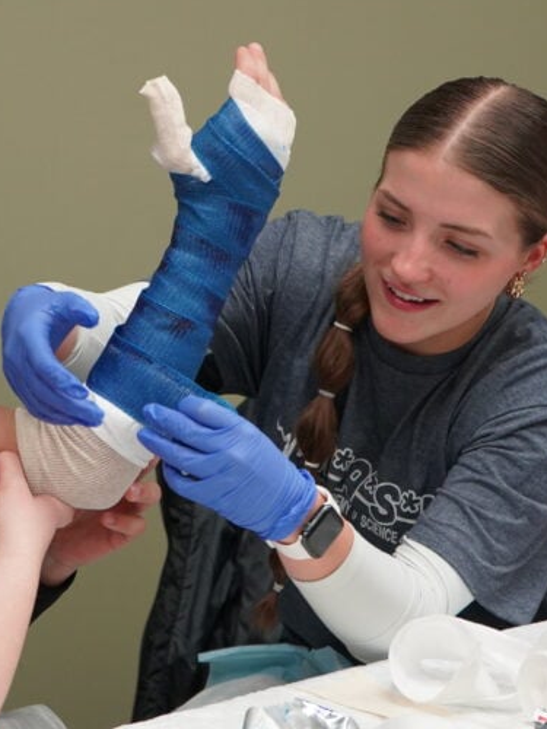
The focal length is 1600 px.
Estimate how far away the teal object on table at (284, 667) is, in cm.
164.8
